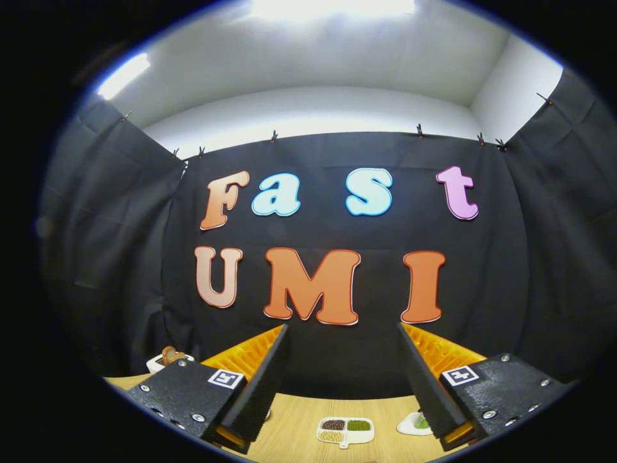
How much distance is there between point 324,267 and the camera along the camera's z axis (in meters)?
0.698

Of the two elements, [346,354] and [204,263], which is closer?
[346,354]

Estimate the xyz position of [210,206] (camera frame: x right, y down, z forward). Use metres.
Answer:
(-0.482, -0.143, 0.945)

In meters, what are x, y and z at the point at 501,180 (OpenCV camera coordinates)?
(0.822, -0.278, 0.603)

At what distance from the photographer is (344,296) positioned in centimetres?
65.4

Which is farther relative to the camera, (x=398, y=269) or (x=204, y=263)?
(x=204, y=263)

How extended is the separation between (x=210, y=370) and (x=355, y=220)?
694 mm

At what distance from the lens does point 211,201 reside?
3.121ft

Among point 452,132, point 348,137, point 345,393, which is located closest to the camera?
point 345,393

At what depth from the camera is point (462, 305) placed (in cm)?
53.2

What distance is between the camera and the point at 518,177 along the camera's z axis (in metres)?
0.567

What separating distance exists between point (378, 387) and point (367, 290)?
45.7 cm

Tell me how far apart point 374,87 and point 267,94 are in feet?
2.992

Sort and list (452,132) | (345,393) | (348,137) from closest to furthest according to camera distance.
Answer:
1. (345,393)
2. (348,137)
3. (452,132)

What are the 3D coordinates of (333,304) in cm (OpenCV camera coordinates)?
(7.6, 27.8, 65.8)

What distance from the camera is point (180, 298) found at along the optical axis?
2.990ft

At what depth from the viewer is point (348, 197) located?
75.3cm

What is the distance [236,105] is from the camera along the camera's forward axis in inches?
56.80

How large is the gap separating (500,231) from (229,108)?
2.113 metres

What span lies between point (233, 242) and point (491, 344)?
1155 mm

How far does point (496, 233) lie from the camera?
0.562 m

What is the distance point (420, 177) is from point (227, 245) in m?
0.845

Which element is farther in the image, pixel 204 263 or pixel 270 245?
pixel 204 263
